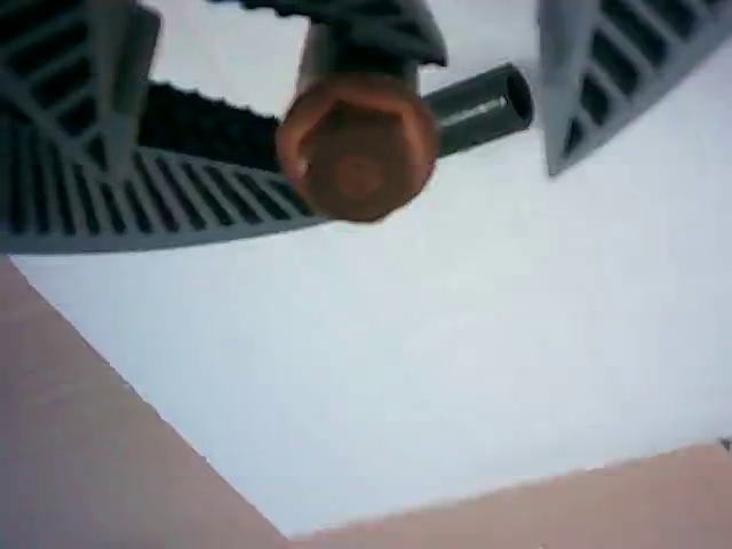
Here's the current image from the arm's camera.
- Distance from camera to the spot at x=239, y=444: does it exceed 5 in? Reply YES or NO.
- YES.
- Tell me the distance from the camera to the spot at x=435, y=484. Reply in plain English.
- 10.8 in, roughly.
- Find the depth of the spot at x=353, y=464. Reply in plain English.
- That's 10.5 in.
